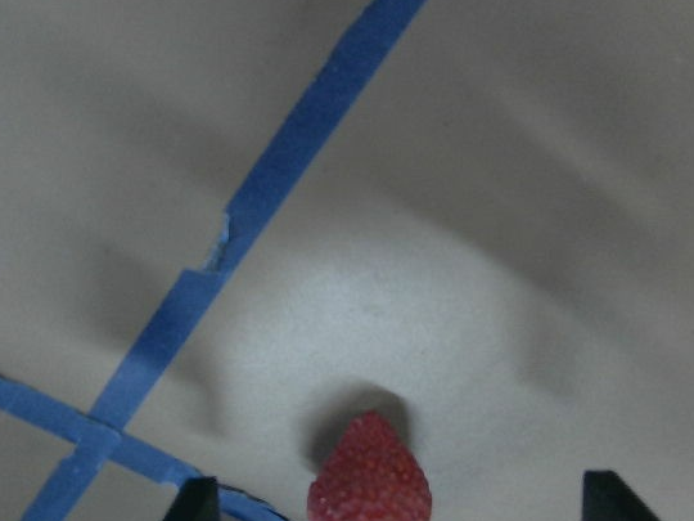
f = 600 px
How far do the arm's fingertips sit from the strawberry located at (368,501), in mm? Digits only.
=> 22
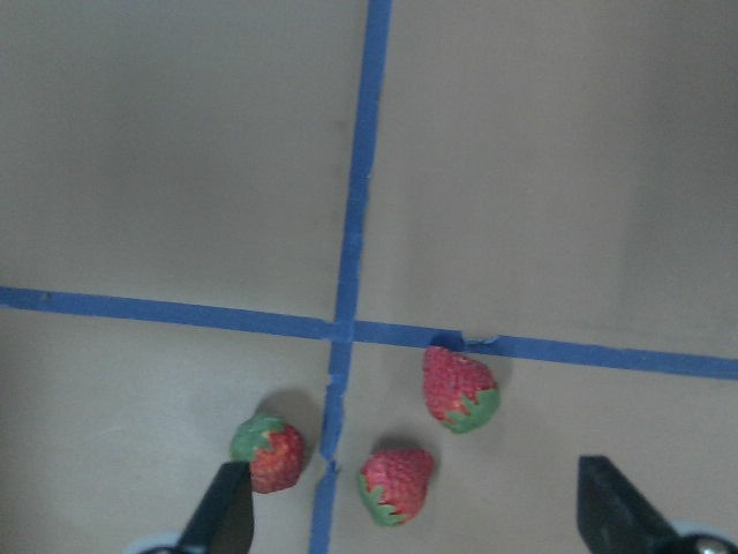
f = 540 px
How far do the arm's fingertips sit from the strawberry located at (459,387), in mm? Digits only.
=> 64
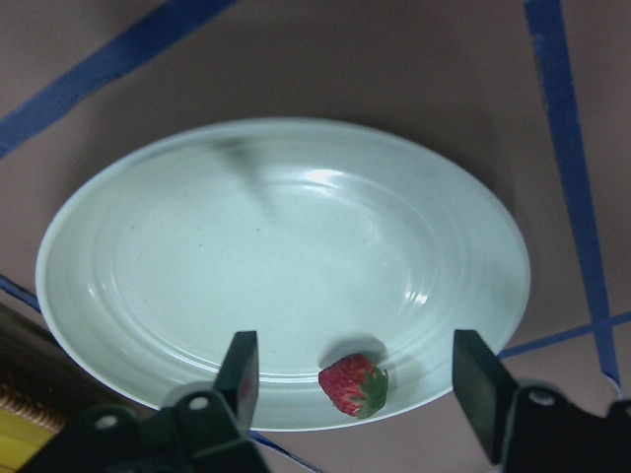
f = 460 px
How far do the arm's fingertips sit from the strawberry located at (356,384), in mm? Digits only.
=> 81
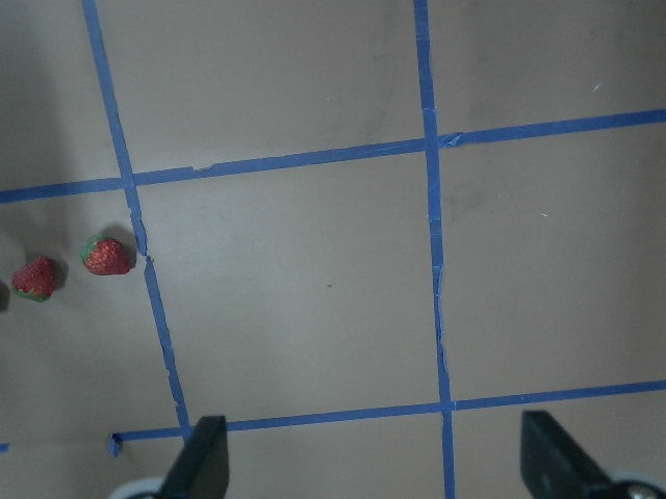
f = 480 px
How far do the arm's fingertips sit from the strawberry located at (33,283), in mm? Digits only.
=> 337
